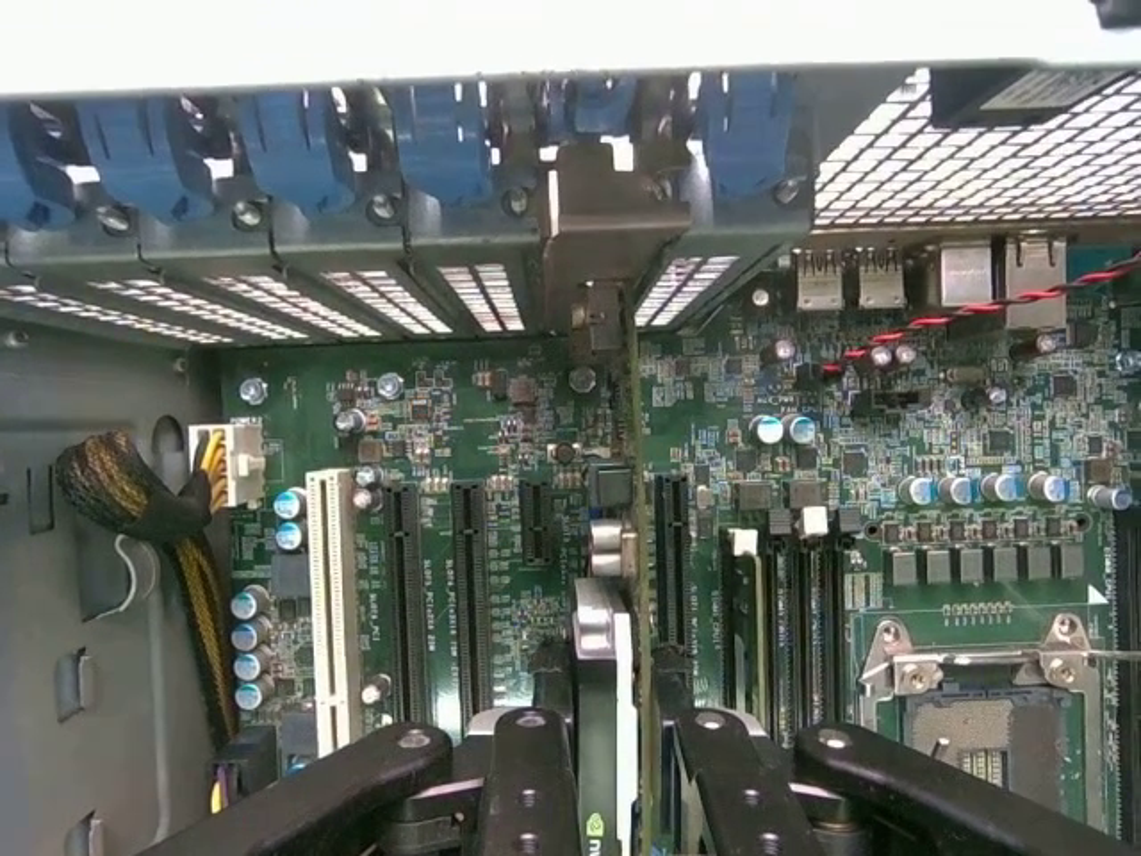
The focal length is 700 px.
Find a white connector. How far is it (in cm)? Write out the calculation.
Location: (239, 436)
Opposite edges: (227, 423), (227, 507)
Apparent size = 507 - 423 = 84 px
Actual size: about 2.3 cm
Depth = focal length * actual size / apparent size = 700 * 2.3 / 84 = 19.2 cm
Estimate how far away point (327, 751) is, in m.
0.20
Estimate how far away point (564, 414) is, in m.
0.21
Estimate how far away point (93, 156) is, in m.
0.09
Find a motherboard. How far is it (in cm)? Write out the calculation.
Location: (881, 539)
Opposite edges: (234, 511), (1113, 561)
Apparent size = sqrt((1113 - 234)^2 + (561 - 511)^2) = 880 px
Actual size: about 27.3 cm
Depth = focal length * actual size / apparent size = 700 * 27.3 / 880 = 21.7 cm
